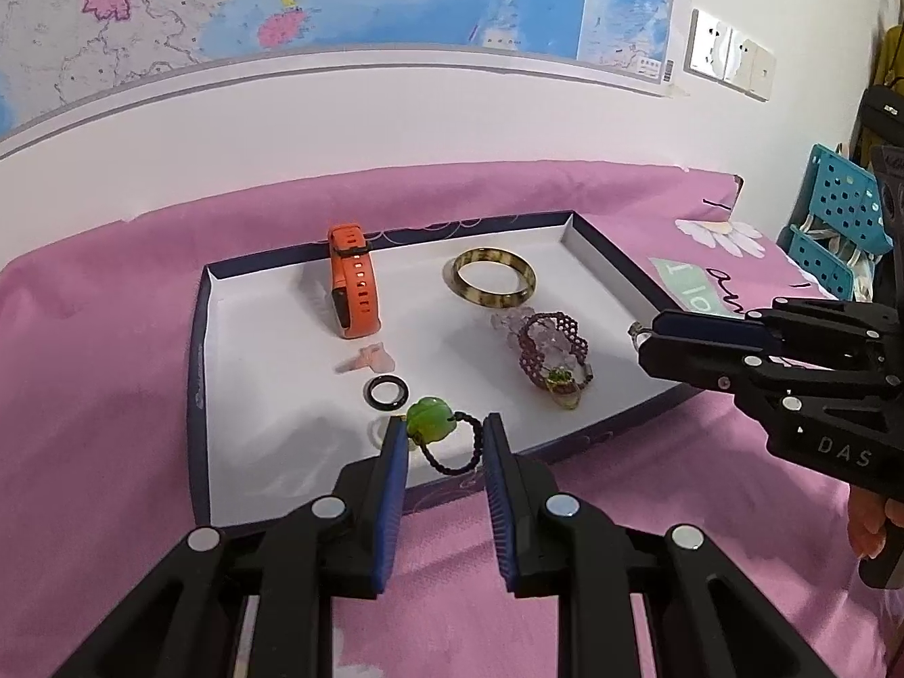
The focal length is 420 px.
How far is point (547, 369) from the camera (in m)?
0.224
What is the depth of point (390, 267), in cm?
30.0
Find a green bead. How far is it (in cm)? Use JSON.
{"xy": [430, 421], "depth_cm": 12.3}
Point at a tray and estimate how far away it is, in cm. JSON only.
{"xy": [275, 423], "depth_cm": 19.9}
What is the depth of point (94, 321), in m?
0.240
